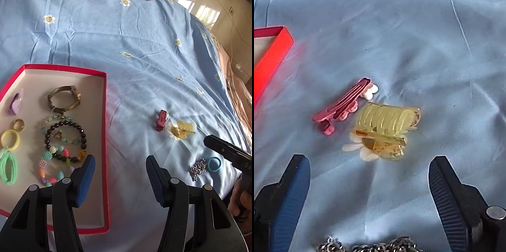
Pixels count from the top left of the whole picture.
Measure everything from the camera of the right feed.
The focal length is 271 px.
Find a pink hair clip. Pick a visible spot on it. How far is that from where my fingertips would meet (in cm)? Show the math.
Where the fingertips would meet: at (369, 164), depth: about 12.9 cm
Pink hair clip: at (344, 106), depth: about 21.8 cm
Forward = object depth - fingertip depth = 21.8 - 12.9 = 8.9 cm
Right of the fingertips: about -2.0 cm
Down from the fingertips: about -2.4 cm
Straight-line distance = sqrt(forward^2 + right^2 + down^2) = sqrt(8.9^2 + (-2.0)^2 + (-2.4)^2) = 9.4 cm
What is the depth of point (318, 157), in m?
0.201
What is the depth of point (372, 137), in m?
0.177
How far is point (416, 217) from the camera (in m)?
0.141
